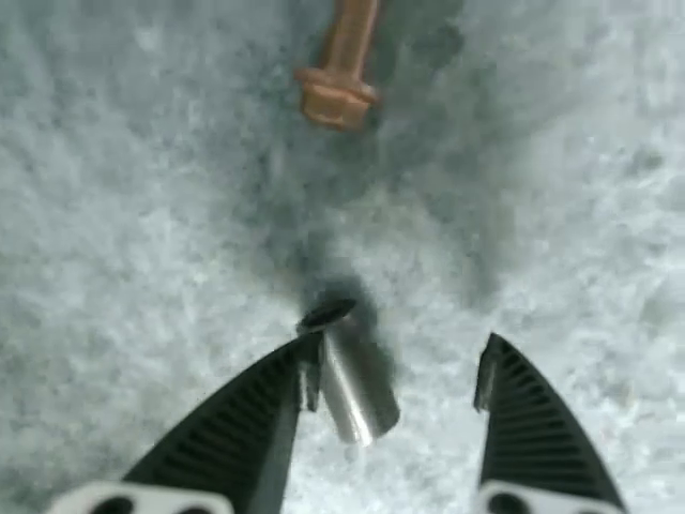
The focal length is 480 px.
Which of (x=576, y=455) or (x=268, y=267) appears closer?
(x=576, y=455)

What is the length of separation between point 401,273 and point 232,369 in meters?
0.053

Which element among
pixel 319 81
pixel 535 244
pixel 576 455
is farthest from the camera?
pixel 535 244

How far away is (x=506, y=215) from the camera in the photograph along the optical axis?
12.6cm

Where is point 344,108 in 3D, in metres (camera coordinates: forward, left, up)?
(0.110, 0.003, 0.034)

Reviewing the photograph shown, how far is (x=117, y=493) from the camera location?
6.9cm

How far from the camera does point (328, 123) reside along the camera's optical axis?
0.112 metres

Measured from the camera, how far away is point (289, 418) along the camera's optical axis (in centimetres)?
10.7

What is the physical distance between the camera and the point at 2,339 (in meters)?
0.125

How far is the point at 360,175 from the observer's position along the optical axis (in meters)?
0.121

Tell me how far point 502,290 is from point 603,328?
0.103ft

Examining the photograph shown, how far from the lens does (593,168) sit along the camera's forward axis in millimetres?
122

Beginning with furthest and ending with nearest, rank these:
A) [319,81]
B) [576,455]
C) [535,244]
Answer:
[535,244]
[319,81]
[576,455]

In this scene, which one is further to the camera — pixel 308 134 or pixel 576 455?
pixel 308 134

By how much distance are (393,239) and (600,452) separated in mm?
93

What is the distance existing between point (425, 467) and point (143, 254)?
0.101 meters

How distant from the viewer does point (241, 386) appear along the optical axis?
0.103 m

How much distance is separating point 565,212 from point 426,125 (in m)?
0.043

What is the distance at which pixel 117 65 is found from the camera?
0.358 ft

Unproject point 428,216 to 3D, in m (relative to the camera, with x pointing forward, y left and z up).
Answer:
(0.125, -0.019, 0.011)

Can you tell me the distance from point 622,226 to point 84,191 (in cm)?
13.5

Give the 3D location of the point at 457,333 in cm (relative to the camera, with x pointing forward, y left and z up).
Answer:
(13.6, -2.9, -2.1)

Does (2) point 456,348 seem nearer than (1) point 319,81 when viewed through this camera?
No
